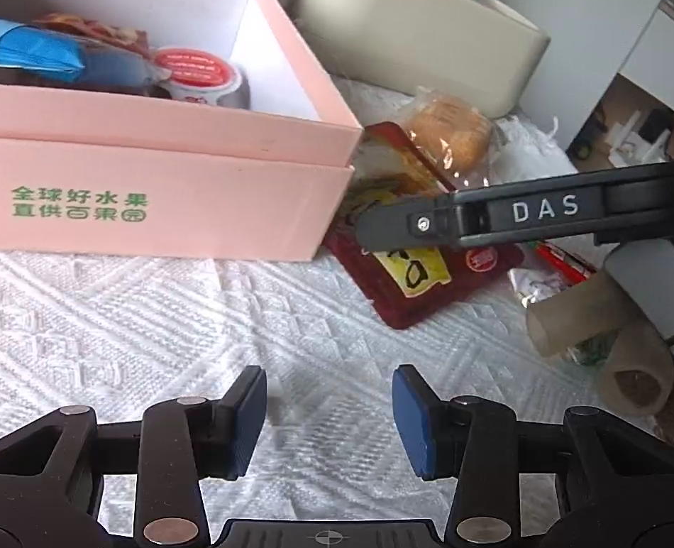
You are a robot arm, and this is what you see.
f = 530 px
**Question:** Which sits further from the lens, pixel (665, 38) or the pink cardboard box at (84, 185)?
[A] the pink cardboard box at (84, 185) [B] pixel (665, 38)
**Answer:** B

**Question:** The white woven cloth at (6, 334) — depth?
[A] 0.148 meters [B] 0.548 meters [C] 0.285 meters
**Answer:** A

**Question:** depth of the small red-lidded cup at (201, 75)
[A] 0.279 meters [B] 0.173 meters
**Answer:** A

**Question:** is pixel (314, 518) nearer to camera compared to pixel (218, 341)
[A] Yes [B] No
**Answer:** A

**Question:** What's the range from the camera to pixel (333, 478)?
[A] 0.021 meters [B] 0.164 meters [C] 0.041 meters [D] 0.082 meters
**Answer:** B

